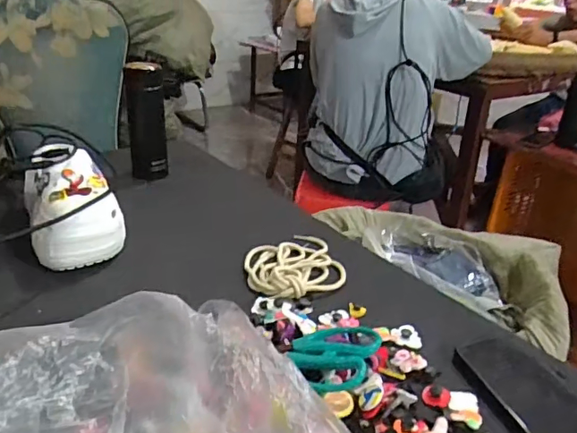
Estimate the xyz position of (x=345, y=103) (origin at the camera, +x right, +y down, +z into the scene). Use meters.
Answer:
(0.158, -0.312, 1.401)

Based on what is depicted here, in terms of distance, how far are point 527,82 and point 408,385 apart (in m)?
1.509

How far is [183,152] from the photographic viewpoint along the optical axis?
109.4 centimetres

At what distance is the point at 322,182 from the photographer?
1666 mm

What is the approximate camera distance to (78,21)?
55.60 inches

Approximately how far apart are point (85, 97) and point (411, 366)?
1345mm

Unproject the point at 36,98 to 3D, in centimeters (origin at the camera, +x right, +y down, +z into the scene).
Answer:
(-71.2, -33.2, 143.8)

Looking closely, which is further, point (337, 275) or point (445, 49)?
point (445, 49)

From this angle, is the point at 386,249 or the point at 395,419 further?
the point at 386,249

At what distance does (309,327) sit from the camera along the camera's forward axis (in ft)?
1.711

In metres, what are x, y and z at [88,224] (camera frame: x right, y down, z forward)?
(-0.244, 0.009, 0.620)

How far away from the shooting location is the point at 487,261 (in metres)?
0.989

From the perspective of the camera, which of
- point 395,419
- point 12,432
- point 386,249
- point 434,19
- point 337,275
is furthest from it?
point 434,19

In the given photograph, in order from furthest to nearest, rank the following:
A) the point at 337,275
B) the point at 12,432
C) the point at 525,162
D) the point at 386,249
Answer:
the point at 525,162 > the point at 386,249 > the point at 337,275 > the point at 12,432

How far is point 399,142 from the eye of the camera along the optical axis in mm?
1421

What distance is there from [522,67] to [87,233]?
152.6 cm

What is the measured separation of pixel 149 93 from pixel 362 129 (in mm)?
710

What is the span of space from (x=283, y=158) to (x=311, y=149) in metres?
1.279

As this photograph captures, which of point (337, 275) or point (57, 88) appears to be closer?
point (337, 275)

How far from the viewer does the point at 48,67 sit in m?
1.416

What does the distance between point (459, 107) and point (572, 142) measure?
1.270ft

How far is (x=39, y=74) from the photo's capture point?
1.405 m

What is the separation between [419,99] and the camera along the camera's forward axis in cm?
134.4
